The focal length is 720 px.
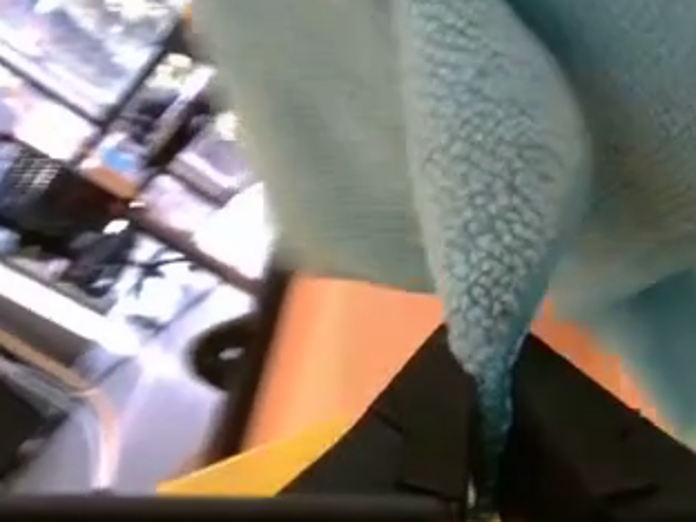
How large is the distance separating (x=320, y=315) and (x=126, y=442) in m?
3.263

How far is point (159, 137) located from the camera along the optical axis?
2271 mm

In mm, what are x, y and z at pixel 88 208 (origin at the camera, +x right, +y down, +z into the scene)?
(-833, -172, 2406)

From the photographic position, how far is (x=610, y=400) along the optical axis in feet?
0.243

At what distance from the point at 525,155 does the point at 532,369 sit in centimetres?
2.5

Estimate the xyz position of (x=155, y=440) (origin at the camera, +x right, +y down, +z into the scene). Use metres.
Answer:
(-0.824, 0.772, 3.238)

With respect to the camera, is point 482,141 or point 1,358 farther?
point 1,358

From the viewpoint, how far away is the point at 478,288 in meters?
0.086

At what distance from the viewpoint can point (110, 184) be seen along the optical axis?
2341 mm

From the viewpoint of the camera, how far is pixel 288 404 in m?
0.476

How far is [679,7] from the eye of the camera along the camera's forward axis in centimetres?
9.4

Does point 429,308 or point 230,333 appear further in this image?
point 230,333

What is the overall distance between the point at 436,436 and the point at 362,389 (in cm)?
35.1

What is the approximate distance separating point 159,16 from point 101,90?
495 mm

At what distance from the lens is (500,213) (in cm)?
8.5

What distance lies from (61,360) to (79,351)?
0.113 m

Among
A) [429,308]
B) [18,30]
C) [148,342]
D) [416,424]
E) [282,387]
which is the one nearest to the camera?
[416,424]

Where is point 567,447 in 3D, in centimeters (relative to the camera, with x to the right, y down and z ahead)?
(2.0, 1.7, 6.6)

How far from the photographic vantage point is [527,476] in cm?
7.8

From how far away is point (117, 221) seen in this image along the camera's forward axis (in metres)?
2.434

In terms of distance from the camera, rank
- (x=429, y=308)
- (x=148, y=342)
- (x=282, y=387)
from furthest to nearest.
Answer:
1. (x=148, y=342)
2. (x=282, y=387)
3. (x=429, y=308)

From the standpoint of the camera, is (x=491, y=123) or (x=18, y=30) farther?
(x=18, y=30)
